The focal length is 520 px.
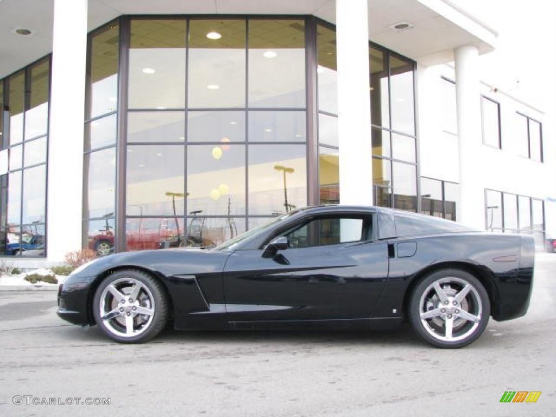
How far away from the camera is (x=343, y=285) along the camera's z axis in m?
4.53

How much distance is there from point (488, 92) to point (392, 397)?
23.9 metres

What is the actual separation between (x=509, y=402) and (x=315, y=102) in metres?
12.2

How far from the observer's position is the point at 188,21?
1477cm

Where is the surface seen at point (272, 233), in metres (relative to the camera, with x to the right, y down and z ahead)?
(-0.05, 0.23, 4.78)

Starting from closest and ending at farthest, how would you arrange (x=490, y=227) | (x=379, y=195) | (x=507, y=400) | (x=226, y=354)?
(x=507, y=400), (x=226, y=354), (x=379, y=195), (x=490, y=227)

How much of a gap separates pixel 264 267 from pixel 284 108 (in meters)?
10.7

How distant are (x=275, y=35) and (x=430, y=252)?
11700 mm

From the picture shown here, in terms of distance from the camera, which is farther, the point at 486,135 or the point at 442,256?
the point at 486,135

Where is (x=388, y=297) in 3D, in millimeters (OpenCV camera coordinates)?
(958, 774, 4539)

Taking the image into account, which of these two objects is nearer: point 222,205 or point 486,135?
point 222,205

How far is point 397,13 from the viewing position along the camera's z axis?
1481cm

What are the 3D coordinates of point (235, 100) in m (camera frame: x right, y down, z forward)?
(-1.21, -3.07, 14.83)

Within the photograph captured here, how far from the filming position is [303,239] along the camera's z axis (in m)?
6.44

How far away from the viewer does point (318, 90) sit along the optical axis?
588 inches

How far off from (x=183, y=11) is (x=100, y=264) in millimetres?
11509

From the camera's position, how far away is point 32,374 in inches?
149

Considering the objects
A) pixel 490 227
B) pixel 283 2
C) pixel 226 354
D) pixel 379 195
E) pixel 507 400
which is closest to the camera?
pixel 507 400

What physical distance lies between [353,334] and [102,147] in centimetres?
1164

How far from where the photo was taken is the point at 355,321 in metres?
4.55

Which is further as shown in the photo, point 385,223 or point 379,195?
point 379,195

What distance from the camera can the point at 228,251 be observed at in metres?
4.72

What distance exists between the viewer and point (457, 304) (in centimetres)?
452
